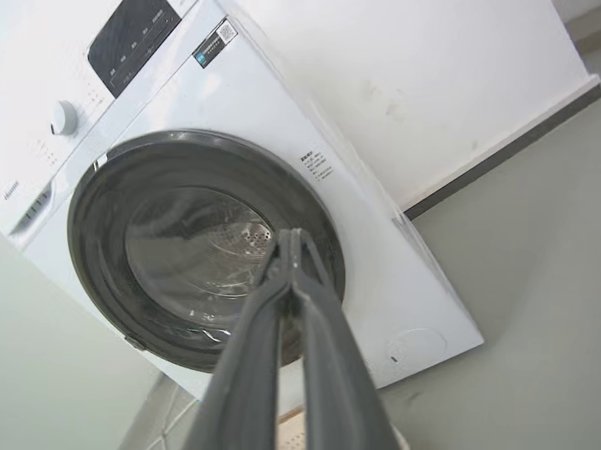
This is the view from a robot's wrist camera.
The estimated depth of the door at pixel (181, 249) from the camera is 585 mm.
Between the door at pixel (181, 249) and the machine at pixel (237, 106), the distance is 299 mm.
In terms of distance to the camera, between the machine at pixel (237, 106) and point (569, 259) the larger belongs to point (569, 259).
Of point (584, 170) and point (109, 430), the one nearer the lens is point (584, 170).
